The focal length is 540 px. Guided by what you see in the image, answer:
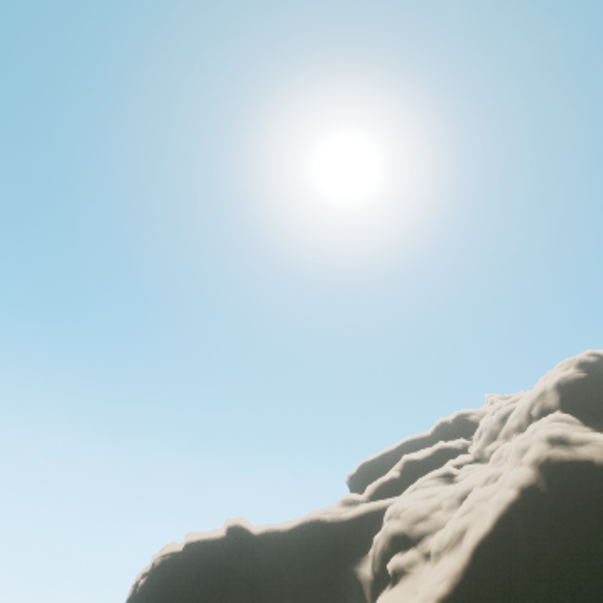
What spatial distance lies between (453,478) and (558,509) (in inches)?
540

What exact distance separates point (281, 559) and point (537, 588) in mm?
21105

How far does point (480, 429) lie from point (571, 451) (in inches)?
681

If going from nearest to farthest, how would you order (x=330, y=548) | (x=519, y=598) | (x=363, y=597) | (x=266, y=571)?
(x=519, y=598) < (x=363, y=597) < (x=330, y=548) < (x=266, y=571)

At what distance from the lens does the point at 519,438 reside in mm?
36060

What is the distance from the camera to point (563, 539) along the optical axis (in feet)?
91.8

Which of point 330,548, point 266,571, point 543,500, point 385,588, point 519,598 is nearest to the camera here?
point 519,598

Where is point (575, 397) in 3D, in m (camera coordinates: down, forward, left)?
(6.49, 41.27, -18.42)

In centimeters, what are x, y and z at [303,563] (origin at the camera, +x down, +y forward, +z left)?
(1921, 4173, 36)

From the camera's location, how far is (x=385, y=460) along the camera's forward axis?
201ft

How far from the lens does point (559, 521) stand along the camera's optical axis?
93.8 ft

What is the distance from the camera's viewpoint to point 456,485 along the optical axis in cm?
3801

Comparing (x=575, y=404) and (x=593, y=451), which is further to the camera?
(x=575, y=404)

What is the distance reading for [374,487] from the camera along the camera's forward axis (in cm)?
4628

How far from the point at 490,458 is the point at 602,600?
14270mm

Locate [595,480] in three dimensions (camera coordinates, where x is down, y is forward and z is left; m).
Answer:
(8.70, 29.78, -14.08)

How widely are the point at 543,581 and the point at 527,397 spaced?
18876mm

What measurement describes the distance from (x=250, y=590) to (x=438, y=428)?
976 inches

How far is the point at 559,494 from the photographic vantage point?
1168 inches

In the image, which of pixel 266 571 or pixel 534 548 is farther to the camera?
pixel 266 571

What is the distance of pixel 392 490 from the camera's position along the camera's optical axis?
46.2 metres

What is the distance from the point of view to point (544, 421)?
36835 millimetres

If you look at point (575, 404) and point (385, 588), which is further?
point (575, 404)
